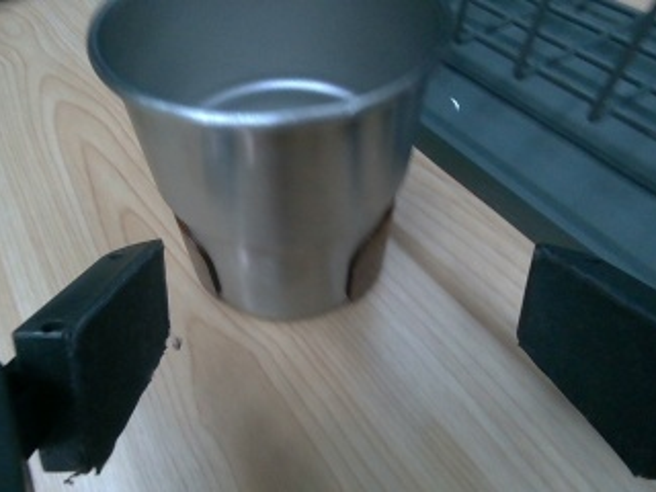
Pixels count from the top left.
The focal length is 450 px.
[request] Find the steel cup. Give the pixel, then the depth in centimeters.
[reply] (275,175), 8.6cm
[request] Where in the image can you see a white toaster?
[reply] I don't see any white toaster in this image.
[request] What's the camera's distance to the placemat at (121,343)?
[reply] The camera can't see the placemat from here.
